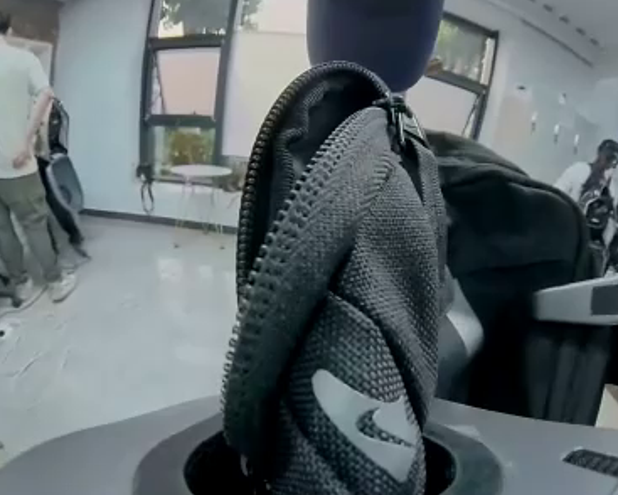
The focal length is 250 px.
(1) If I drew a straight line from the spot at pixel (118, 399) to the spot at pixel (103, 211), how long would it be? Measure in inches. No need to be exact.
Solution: 100
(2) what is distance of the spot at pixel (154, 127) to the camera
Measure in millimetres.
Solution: 2313
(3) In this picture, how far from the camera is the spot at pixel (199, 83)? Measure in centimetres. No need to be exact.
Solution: 219
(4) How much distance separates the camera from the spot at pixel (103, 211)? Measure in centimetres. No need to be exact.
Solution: 247
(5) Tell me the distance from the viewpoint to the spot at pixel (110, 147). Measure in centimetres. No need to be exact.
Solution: 223
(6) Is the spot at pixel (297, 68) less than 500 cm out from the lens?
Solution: yes
